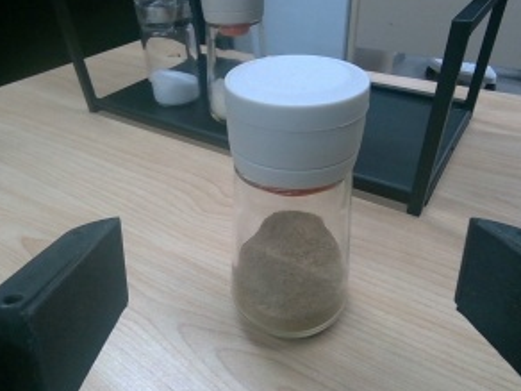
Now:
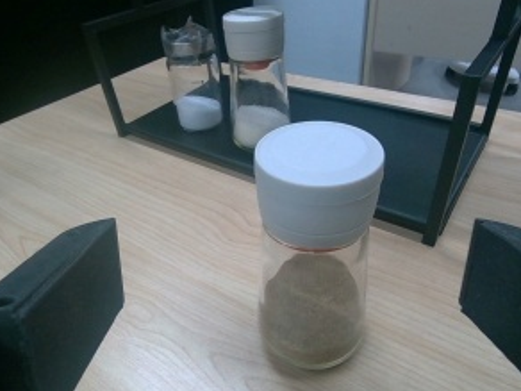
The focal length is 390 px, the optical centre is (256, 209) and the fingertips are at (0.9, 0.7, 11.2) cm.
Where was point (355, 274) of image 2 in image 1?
[339, 228]
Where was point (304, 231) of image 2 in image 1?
[282, 166]
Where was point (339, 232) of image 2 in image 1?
[323, 167]
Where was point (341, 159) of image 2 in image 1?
[323, 83]
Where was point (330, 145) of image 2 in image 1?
[311, 71]
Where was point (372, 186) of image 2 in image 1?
[358, 110]
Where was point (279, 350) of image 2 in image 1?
[253, 318]
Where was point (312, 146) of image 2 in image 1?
[291, 72]
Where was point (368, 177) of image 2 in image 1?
[354, 98]
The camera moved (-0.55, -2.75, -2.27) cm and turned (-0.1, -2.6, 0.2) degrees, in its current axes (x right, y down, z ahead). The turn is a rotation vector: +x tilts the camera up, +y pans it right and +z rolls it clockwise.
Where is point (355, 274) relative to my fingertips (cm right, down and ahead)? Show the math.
Same point in image 1: (339, 228)
Lens distortion: small
Without the rotation = (339, 228) rotated by (0.1, 2.6, -0.2) degrees = (358, 227)
Disparity in y = 227 − 274 = -47 px
Pixels from centre = 227 − 209 = 18 px
Depth = (focal length × move down − pixels from centre × move ahead) ÷ disparity = (390 × (-2.75) − 18 × (-2.27)) ÷ (-47) = (-1072.5 − (-40.86)) ÷ (-47) = -1031.64 ÷ (-47) = 21.9 cm
Right of the camera = (x − centre x) × depth ÷ focal length = (355 − 256) × 21.9 ÷ 390 = 5.6 cm
Down from the camera = (y − centre y) × depth ÷ focal length = (274 − 209) × 21.9 ÷ 390 = 3.6 cm
Offset = (right, down, depth) − fingertips = (5.6, 3.6, 21.9) − (0.9, 0.7, 11.2) = (4.7, 2.9, 10.7) cm
Between the fingers? no
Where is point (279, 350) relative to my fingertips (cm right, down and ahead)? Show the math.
Same point in image 1: (253, 318)
Lens distortion: small
Without the rotation = (253, 318) rotated by (0.1, 2.6, -0.2) degrees = (271, 317)
Disparity in y = 317 − 350 = -33 px
Pixels from centre = 317 − 209 = 108 px
Depth = (focal length × move down − pixels from centre × move ahead) ÷ disparity = (390 × (-2.75) − 108 × (-2.27)) ÷ (-33) = (-1072.5 − (-245.16)) ÷ (-33) = -827.34 ÷ (-33) = 25.1 cm
Right of the camera = (x − centre x) × depth ÷ focal length = (279 − 256) × 25.1 ÷ 390 = 1.5 cm
Down from the camera = (y − centre y) × depth ÷ focal length = (350 − 209) × 25.1 ÷ 390 = 9.1 cm
Offset = (right, down, depth) − fingertips = (1.5, 9.1, 25.1) − (0.9, 0.7, 11.2) = (0.6, 8.4, 13.9) cm
Between the fingers? no
